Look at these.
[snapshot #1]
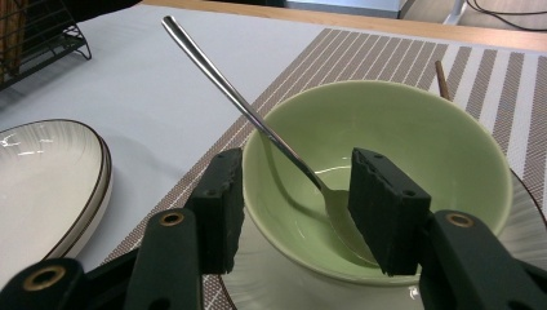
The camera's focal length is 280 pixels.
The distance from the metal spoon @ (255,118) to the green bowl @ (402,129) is 3.6 inches.
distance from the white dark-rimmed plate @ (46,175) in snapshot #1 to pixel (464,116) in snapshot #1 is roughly 12.9 inches
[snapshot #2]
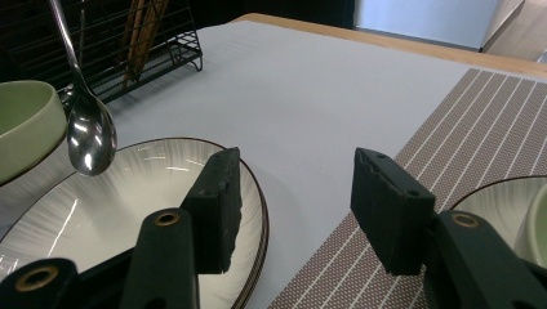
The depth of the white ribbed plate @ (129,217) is 8.8 inches.
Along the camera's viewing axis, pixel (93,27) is 11.9 inches out.
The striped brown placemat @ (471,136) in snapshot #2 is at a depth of 10.0 inches.
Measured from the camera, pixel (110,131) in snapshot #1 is 11.9 inches away.
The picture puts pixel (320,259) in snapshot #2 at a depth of 7.5 inches.
